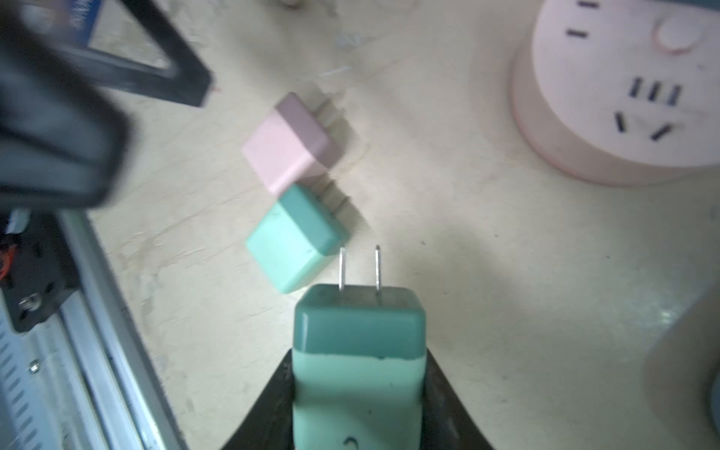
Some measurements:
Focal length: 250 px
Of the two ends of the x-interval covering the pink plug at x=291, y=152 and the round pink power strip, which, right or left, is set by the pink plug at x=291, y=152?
left

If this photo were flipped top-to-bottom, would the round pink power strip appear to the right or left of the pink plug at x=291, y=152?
right

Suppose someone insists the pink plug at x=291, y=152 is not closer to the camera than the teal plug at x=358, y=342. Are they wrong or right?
right

